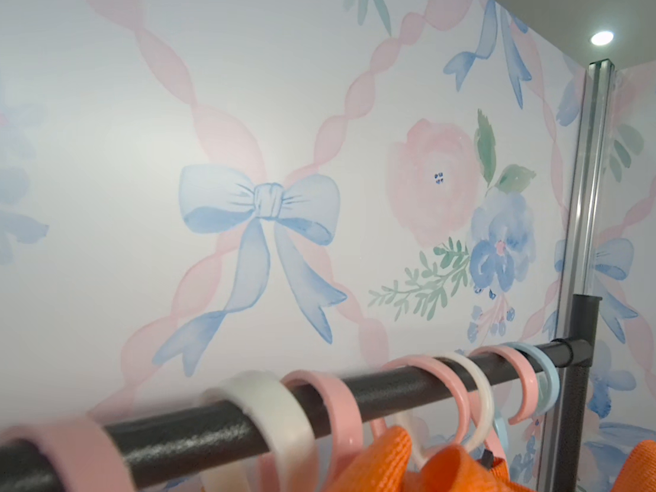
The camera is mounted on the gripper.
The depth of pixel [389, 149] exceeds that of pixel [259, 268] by 2.6 inches.
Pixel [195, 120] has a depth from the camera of 12.9 inches.
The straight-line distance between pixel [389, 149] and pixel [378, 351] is 8.0 inches.
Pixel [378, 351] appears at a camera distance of 16.9 inches.
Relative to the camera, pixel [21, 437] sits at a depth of 3.6 inches.
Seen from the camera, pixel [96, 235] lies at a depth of 11.7 inches.
